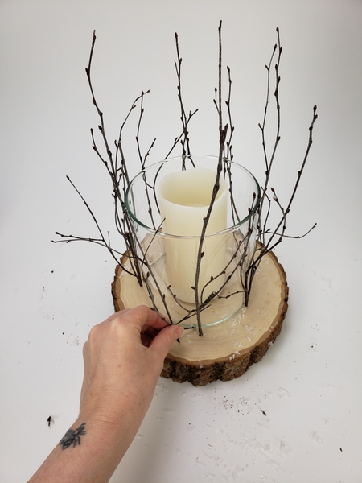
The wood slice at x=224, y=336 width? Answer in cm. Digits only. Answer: 21.5
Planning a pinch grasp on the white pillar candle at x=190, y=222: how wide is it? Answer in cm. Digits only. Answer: 7.9
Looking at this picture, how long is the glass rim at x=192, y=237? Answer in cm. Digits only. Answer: 15.5
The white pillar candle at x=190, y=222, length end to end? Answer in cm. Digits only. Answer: 16.8
